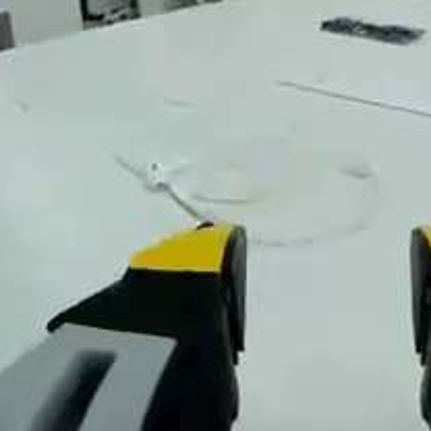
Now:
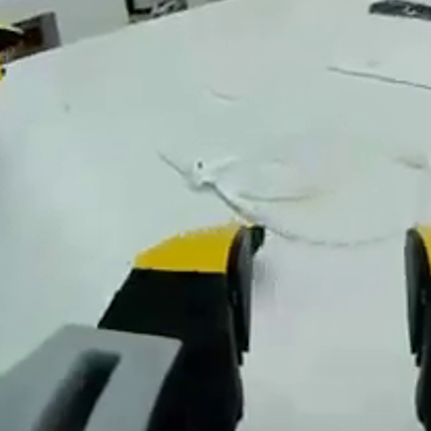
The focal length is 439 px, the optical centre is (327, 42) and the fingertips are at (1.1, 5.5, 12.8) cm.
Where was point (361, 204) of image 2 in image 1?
[308, 208]
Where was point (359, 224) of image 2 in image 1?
[305, 227]
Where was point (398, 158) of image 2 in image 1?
[344, 168]
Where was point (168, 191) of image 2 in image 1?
[125, 192]
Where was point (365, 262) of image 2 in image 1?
[320, 262]
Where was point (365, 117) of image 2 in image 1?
[313, 128]
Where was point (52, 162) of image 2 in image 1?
[8, 160]
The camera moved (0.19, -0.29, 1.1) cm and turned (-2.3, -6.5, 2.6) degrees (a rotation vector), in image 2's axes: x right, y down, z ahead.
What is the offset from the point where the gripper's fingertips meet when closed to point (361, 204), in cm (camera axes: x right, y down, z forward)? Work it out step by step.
Match in image 1: (308, 208)
Lens distortion: too large to triangulate
Depth ~ 21.5 cm
Right of the camera ~ 1.7 cm
Down from the camera ~ 8.3 cm
From the fingertips = (right, down, depth) - fingertips = (1.7, 8.3, 21.5) - (1.1, 5.5, 12.8) = (0.6, 2.8, 8.7) cm
Would closing now pinch that exact spot? no
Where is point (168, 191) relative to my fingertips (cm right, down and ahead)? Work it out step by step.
Match in image 1: (125, 192)
Lens distortion: too large to triangulate
Depth ~ 23.4 cm
Right of the camera ~ -9.3 cm
Down from the camera ~ 8.7 cm
From the fingertips = (right, down, depth) - fingertips = (-9.3, 8.7, 23.4) - (1.1, 5.5, 12.8) = (-10.4, 3.2, 10.6) cm
Would closing now pinch that exact spot? no
